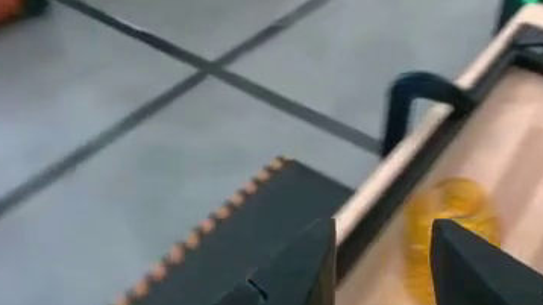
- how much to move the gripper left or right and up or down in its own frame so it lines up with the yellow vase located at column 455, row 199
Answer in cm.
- right: 6.7 cm, then down: 9.3 cm
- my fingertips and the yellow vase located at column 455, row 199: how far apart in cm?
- 25.0 cm
